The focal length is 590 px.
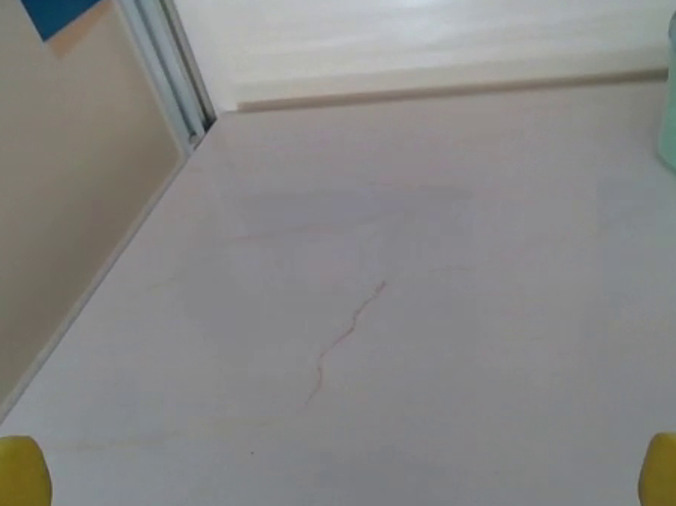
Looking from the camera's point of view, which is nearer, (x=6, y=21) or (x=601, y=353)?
(x=601, y=353)

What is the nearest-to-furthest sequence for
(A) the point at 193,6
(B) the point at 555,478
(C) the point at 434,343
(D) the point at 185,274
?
(B) the point at 555,478 < (C) the point at 434,343 < (D) the point at 185,274 < (A) the point at 193,6

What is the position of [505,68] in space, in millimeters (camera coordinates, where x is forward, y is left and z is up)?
(519, -148, 163)

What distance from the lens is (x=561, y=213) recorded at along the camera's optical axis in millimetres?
370

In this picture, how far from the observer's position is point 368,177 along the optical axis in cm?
44.3

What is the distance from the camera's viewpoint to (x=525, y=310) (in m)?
0.318

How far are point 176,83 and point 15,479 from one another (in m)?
0.537

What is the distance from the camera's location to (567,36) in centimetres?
49.0

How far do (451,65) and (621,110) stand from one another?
0.505 ft

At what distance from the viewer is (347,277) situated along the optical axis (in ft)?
1.203

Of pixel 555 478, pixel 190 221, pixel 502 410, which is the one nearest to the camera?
pixel 555 478

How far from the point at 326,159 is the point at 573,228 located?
0.202 m

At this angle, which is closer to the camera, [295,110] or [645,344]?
[645,344]

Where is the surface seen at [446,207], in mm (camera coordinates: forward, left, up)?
(397, -73, 30)

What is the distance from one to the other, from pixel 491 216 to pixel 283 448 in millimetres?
197

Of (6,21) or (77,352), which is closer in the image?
(77,352)

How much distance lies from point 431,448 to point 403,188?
205mm

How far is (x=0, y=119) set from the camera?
40.1 cm

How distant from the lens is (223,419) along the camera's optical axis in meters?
0.306

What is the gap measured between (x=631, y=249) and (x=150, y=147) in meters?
0.431

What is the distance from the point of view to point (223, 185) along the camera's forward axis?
1.574 ft

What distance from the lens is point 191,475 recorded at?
28.5cm

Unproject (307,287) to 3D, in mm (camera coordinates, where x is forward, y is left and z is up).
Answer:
(367, 19, -21)
